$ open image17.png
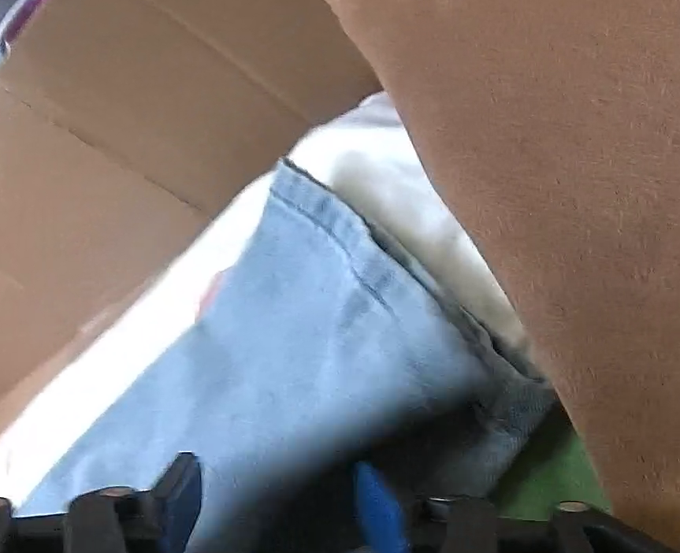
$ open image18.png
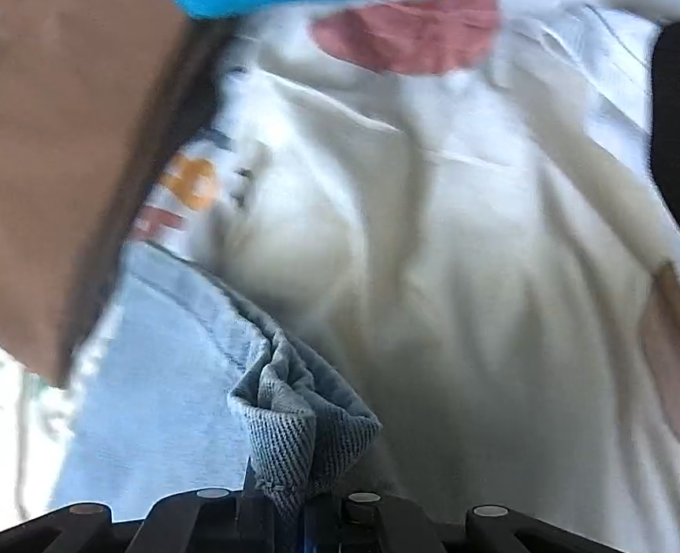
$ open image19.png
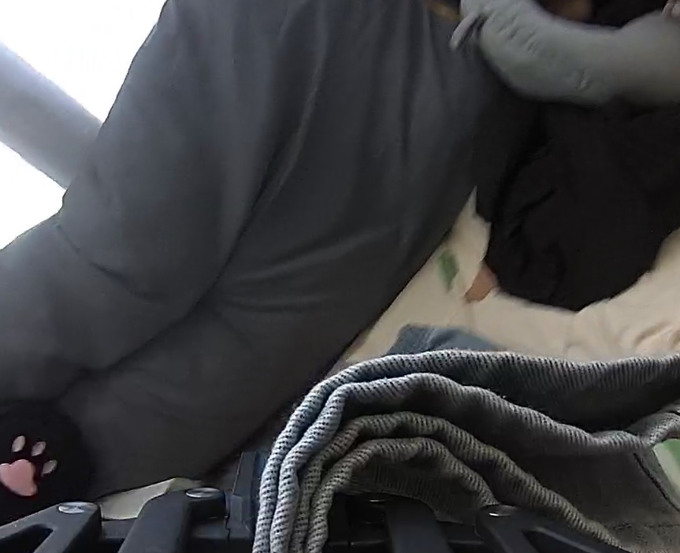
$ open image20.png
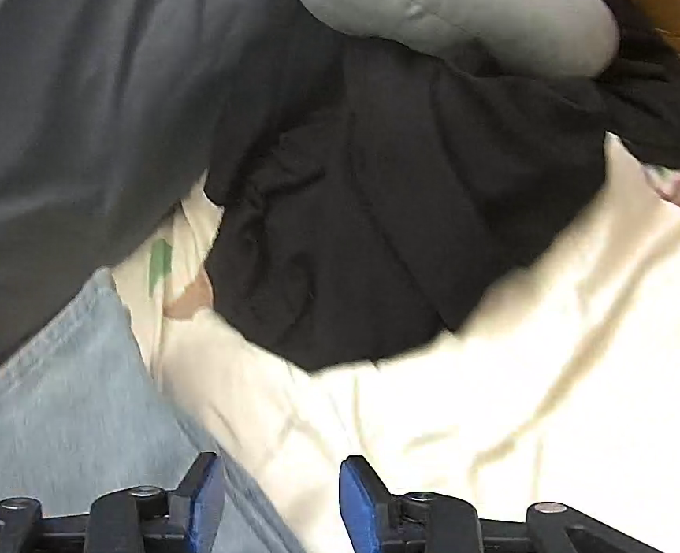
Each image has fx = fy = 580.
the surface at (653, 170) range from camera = 37 cm.
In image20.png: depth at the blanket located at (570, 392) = 30 cm.
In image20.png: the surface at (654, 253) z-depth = 33 cm.
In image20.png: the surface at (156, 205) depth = 48 cm.
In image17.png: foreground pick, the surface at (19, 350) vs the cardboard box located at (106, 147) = The cardboard box located at (106, 147).
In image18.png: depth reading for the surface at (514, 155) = 22 cm.
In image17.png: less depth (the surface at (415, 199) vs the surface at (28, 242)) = The surface at (415, 199).
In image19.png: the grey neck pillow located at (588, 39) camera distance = 54 cm.
